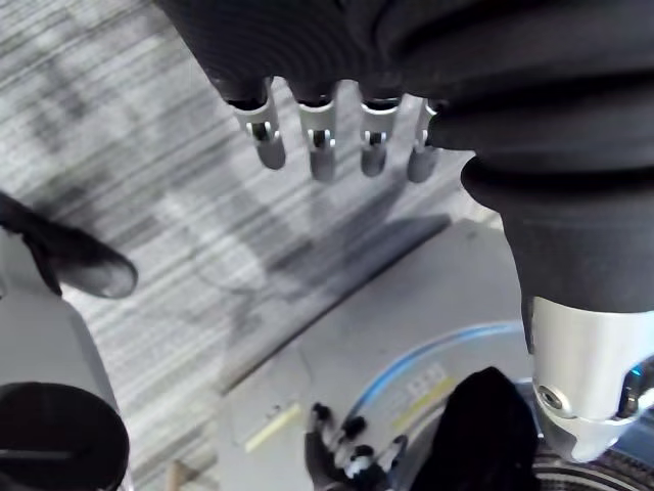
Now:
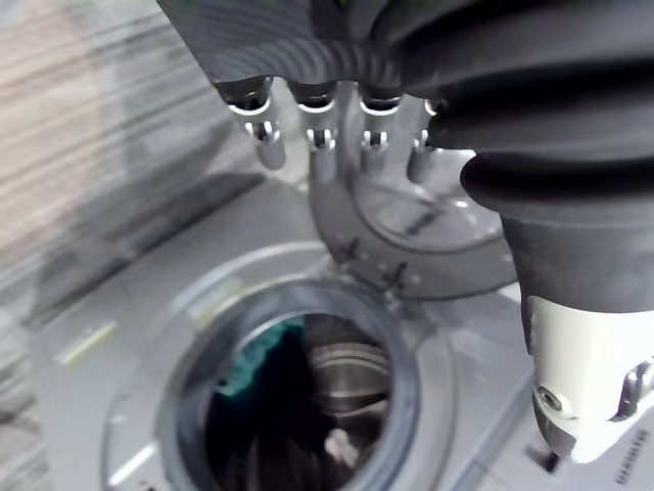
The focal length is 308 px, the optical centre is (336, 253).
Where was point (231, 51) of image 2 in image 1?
moved
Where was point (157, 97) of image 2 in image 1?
[343, 144]
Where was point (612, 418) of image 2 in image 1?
on the gripper
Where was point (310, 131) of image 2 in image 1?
on the gripper
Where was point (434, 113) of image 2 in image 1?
on the gripper
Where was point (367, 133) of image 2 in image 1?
on the gripper
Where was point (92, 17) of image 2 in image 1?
hidden
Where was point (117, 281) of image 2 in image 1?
[298, 352]
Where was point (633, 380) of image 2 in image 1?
on the gripper
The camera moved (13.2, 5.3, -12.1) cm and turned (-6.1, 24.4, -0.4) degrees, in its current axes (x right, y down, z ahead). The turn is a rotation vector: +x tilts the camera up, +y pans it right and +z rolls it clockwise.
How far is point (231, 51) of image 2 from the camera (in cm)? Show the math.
In image 1: it moved, so can't triangulate
Estimated depth ≈ 8.3 cm
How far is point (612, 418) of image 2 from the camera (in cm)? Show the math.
In image 1: it moves with the camera, so can't triangulate
Estimated depth ≈ 8.5 cm
